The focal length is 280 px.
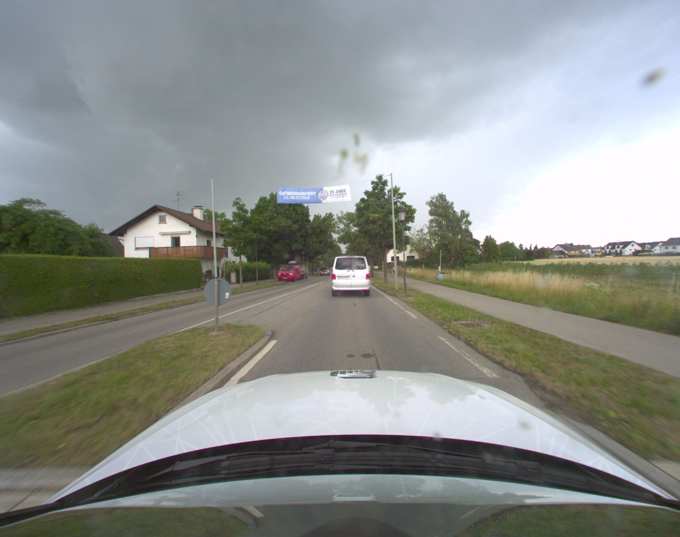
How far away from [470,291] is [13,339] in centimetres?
1736

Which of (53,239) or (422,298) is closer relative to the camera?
(422,298)

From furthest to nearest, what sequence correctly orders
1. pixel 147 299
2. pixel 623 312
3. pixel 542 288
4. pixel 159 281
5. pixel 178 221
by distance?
pixel 178 221 > pixel 159 281 > pixel 147 299 > pixel 542 288 > pixel 623 312

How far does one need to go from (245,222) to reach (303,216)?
23.8 m

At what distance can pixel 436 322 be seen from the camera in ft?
23.8

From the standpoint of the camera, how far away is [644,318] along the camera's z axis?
675cm

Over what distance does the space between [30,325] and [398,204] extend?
19.9 m

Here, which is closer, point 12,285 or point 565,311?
point 565,311

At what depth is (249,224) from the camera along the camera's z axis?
22.6 meters

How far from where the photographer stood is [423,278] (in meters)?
27.7

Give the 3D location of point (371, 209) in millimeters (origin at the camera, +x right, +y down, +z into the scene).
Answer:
(2299, -4178, 19851)

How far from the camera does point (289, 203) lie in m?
16.9

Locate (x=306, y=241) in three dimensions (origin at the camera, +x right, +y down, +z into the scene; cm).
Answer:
(-518, -428, 4514)

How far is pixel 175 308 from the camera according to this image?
12454 mm

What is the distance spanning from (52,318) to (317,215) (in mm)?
38532

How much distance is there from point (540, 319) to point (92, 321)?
13.1 meters

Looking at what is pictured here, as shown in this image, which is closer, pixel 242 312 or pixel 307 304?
pixel 242 312

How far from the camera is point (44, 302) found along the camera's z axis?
10.5 m

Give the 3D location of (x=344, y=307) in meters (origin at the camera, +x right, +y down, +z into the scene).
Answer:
(0.19, 1.40, 10.17)

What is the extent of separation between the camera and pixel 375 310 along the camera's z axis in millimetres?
9259

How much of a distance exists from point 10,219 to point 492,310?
76.2 feet

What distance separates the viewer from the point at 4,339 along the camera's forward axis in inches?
275

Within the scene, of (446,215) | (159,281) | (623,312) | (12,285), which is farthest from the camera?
(446,215)
